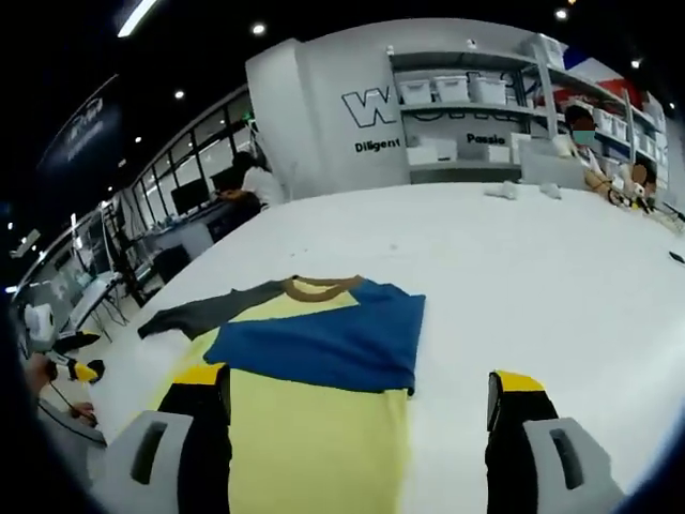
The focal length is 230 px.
In this image, the depth of the brown collar located at column 319, row 285 is roughly thirty-seven centimetres.
The camera sees the surface at column 444, row 410 at a depth of seventeen centimetres.
From the lens, the surface at column 340, row 112 is about two hundred thirteen centimetres away.
Relative to the camera, the surface at column 244, row 92 is deeper than the surface at column 467, row 174 by thirty-five centimetres.
Along the camera's viewing axis, the surface at column 337, row 192 is two hundred sixty-three centimetres out.
The 3D distance between the surface at column 429, row 334 and the brown collar located at column 319, row 285 comes to twenty centimetres.
Relative to the surface at column 532, row 388, the surface at column 429, row 334 is further back by eighteen centimetres.
